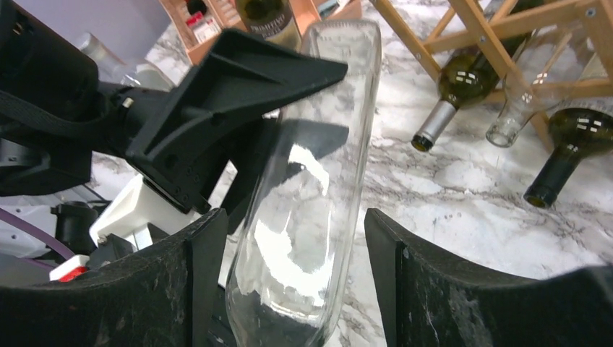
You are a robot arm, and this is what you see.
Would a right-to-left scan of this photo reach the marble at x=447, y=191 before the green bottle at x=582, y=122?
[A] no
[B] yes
A
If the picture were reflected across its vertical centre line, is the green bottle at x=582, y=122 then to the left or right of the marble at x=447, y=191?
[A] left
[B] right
A
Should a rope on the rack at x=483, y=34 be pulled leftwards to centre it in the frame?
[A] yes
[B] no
A
